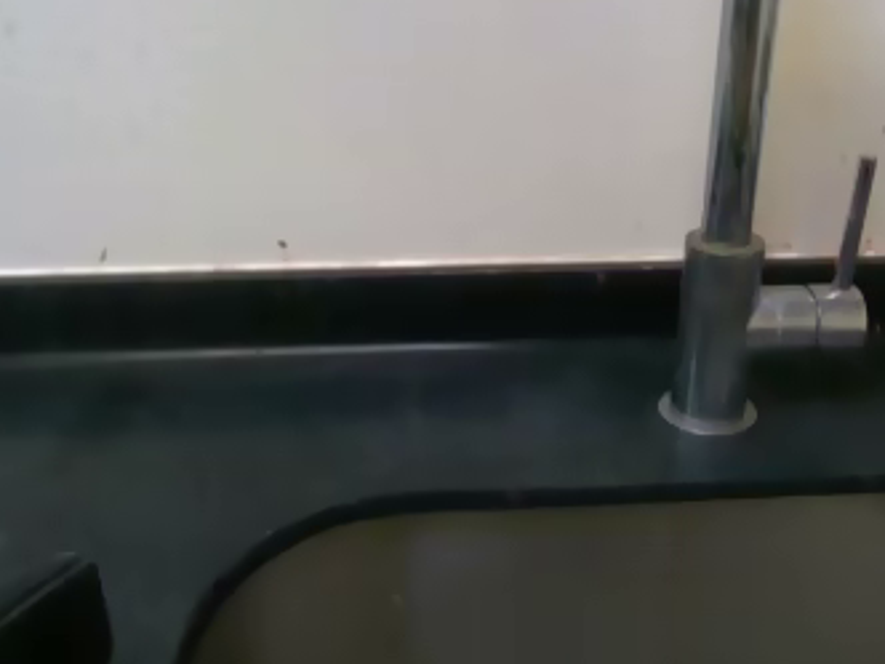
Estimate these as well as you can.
the faucet left-right relation to gripper: right
end effector lateral offset to the brushed steel sink basin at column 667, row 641 (centimetres): right: 6.1
required vertical fingertip shift to the brushed steel sink basin, wrist frame (centimetres): down: 25.5
measured depth of the brushed steel sink basin (centimetres): 41.2
